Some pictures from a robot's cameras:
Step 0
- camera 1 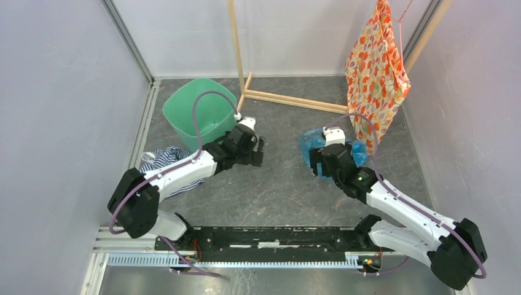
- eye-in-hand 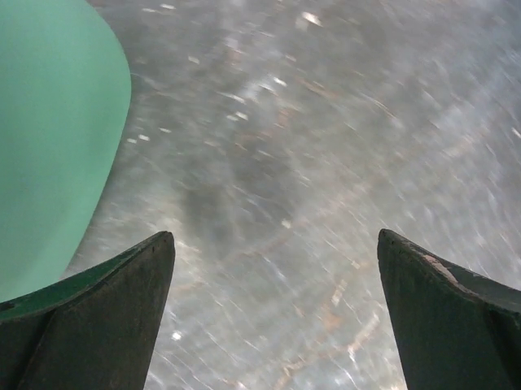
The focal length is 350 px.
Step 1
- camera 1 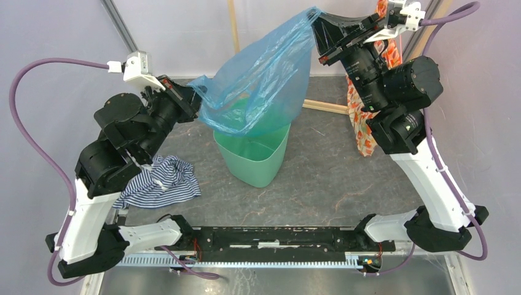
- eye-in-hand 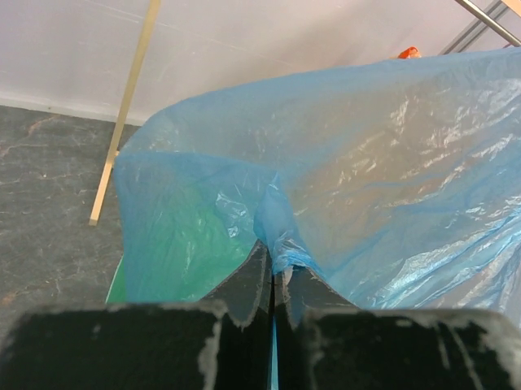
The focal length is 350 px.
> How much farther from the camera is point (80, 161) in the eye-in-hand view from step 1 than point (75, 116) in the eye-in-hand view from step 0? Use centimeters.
47.1 centimeters
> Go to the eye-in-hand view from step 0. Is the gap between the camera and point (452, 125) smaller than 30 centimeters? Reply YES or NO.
YES
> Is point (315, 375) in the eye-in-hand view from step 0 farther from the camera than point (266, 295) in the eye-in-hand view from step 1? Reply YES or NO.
YES
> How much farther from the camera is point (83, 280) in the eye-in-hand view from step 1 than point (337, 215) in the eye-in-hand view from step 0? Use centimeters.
34.4 centimeters
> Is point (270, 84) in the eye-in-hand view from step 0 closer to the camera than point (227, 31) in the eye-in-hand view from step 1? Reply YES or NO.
YES
